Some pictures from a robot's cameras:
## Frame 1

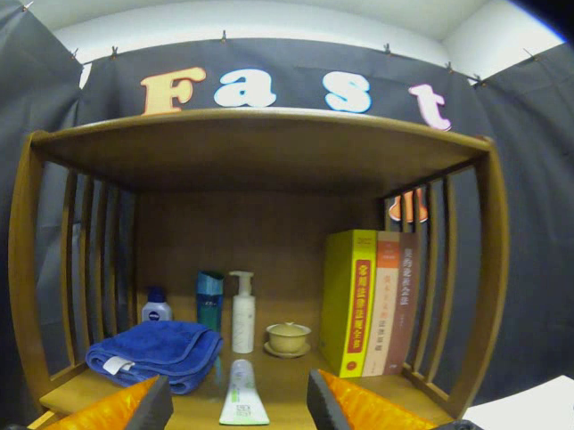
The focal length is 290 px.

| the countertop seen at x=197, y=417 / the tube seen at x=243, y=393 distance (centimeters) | 7 |
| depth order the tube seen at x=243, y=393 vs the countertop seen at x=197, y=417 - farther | tube |
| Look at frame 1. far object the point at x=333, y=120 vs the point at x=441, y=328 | point at x=441, y=328 |
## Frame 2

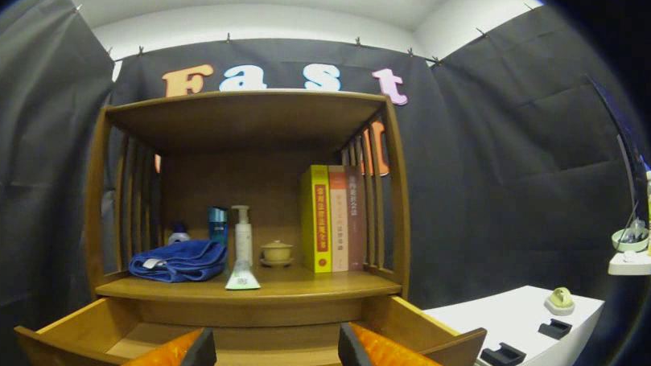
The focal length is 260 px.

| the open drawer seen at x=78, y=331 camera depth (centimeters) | 19 |
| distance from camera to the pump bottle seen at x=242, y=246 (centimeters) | 64 |
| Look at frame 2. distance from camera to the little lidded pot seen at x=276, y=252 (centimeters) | 63 |
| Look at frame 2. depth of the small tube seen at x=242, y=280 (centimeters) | 41 |
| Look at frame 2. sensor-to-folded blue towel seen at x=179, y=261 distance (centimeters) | 43 |
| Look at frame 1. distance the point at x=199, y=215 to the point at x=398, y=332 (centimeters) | 46 |
